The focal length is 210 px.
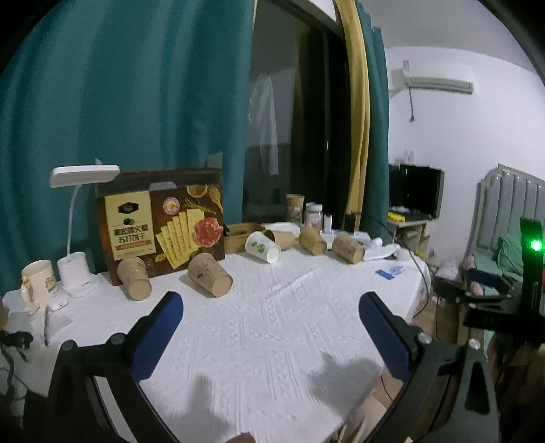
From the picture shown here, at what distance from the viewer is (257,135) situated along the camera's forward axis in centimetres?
150.0

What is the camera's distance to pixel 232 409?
18.2 cm

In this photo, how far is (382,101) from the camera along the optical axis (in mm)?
1006

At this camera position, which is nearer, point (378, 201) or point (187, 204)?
point (187, 204)

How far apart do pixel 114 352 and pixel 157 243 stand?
1.531ft

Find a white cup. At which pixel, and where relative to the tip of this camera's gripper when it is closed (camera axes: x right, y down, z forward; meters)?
[263,245], offset (-0.018, 0.002, 0.453)

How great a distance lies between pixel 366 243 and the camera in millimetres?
683

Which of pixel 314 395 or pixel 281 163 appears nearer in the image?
pixel 314 395

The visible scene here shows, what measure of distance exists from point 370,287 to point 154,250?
540 mm

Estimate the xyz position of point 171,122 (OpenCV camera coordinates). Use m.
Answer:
(-0.298, -0.336, 0.524)

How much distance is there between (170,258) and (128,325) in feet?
0.752

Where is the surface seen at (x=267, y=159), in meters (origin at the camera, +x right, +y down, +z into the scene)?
(-0.020, -0.564, 1.550)

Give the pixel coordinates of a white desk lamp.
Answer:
[74,271]

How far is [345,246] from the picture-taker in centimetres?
58.6

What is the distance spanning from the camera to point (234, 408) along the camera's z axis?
183mm

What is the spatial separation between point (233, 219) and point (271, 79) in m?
1.277

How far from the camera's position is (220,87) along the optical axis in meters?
0.520

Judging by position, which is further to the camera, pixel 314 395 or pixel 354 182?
pixel 354 182

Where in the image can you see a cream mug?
(35, 284)

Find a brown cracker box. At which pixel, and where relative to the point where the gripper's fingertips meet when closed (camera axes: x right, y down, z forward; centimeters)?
[159,223], offset (-26.6, -5.7, 32.9)

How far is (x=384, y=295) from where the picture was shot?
0.418 meters
